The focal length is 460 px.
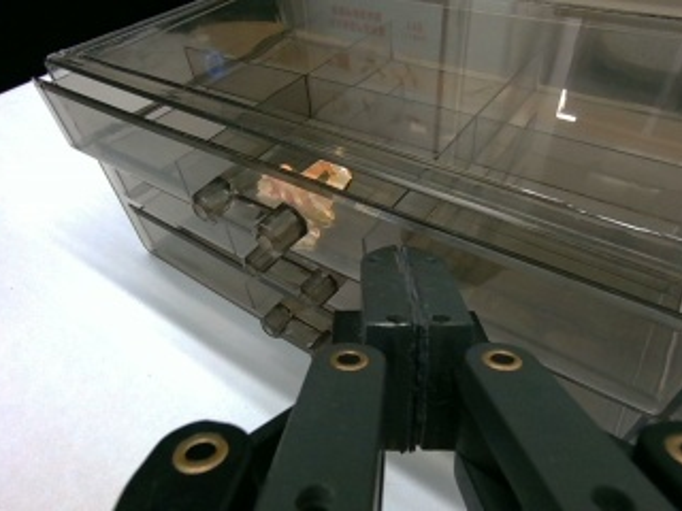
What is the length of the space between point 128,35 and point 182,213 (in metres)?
0.076

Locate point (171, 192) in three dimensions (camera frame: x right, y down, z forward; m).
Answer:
(-0.063, -0.023, 0.174)

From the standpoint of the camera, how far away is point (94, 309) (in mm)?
228

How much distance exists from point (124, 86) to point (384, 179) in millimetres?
119

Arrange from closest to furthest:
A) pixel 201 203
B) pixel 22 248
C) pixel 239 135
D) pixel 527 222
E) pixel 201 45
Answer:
pixel 527 222
pixel 239 135
pixel 201 203
pixel 201 45
pixel 22 248

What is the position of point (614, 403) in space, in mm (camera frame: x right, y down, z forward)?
(52, 28, 86)

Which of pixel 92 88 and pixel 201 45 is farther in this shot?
pixel 201 45

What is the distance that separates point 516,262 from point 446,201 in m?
0.016

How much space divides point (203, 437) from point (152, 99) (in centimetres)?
12.6

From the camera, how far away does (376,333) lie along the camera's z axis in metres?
0.077

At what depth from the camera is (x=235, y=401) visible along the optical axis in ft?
0.608

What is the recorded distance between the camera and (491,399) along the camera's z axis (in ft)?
0.199

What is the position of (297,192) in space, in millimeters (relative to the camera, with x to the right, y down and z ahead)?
(-10, -14, 106)

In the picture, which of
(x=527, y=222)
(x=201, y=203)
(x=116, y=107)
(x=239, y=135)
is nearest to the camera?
(x=527, y=222)

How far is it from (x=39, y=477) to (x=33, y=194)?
200 millimetres

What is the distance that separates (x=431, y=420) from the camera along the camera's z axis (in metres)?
0.077

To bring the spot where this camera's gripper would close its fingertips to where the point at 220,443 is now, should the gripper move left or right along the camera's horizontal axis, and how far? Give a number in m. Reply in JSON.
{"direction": "left", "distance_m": 0.028}

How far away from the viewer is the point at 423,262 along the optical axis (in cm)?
9.3

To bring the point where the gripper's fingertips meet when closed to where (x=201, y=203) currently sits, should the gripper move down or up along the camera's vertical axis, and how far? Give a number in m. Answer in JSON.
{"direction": "up", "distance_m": 0.023}

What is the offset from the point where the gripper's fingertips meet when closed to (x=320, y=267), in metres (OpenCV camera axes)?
(-0.019, -0.003, 0.023)

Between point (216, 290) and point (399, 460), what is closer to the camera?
point (399, 460)

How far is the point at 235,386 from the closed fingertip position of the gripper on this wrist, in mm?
107

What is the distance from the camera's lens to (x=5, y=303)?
0.238 meters

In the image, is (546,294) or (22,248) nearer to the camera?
(546,294)

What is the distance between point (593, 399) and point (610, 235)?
3.8 centimetres

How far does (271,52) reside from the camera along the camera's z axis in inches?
9.97

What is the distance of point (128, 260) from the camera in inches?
9.86
